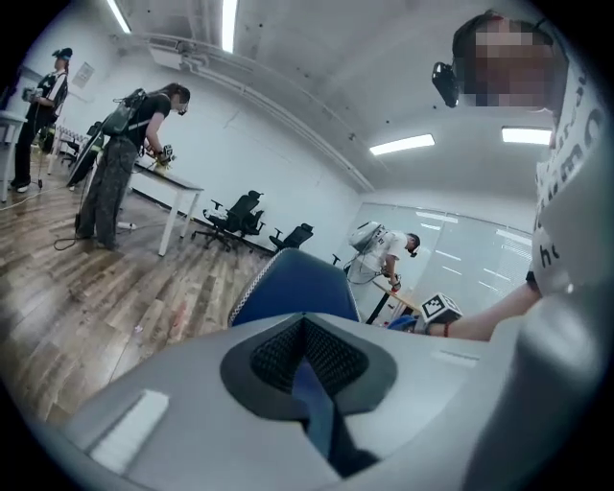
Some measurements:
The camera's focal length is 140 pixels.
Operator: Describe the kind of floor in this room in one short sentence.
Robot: The floor is covered in wood-look planks in mixed brown and grey tones.
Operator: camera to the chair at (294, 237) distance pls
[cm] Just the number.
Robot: 327
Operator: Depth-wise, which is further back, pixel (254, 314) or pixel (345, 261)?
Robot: pixel (345, 261)
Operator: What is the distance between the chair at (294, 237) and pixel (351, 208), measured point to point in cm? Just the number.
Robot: 206
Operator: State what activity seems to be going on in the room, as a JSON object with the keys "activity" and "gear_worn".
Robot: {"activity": "people working with hand-held devices at tables", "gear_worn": ["head-mounted devices", "backpacks"]}
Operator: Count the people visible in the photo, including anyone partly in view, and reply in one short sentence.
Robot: There are four people visible.
